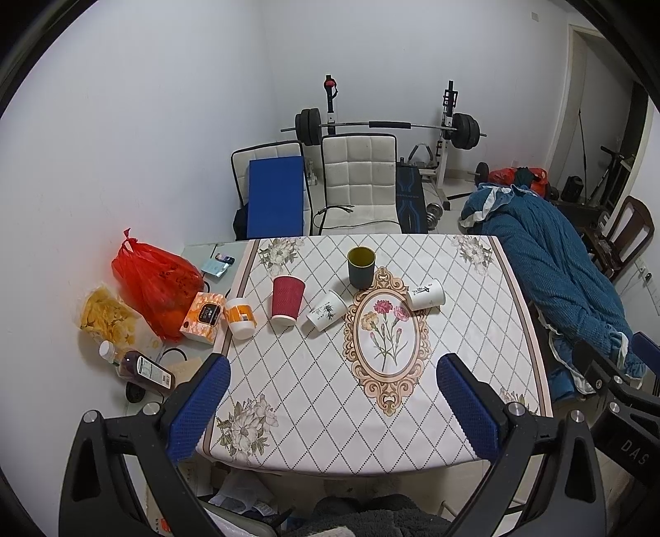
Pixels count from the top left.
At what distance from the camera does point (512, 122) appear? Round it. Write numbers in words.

One hundred sixty-eight centimetres.

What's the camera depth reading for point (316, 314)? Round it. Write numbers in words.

Sixty centimetres.

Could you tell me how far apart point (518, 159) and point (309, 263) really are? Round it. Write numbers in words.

Two hundred seventy-seven centimetres.

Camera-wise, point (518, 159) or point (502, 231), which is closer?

Point (502, 231).

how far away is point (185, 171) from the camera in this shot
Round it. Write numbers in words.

Eighty-three centimetres.

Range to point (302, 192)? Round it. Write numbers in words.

One hundred twenty-three centimetres.

